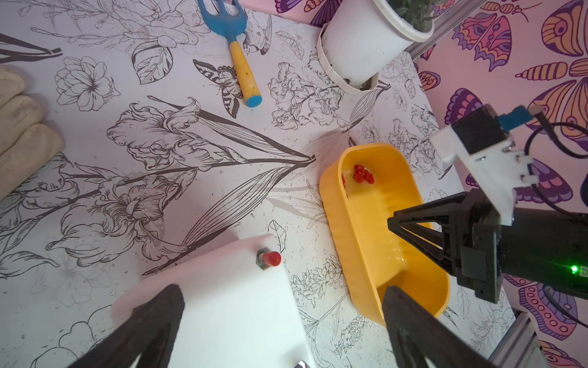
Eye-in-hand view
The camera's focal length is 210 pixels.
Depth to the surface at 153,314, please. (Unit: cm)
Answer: about 7.6 centimeters
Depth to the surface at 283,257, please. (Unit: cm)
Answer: about 28.1 centimeters
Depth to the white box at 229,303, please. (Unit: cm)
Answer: about 13.9 centimeters
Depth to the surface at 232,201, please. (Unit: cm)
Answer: about 27.0 centimeters
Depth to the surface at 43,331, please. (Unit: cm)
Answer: about 17.1 centimeters
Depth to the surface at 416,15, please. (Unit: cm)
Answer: about 32.7 centimeters
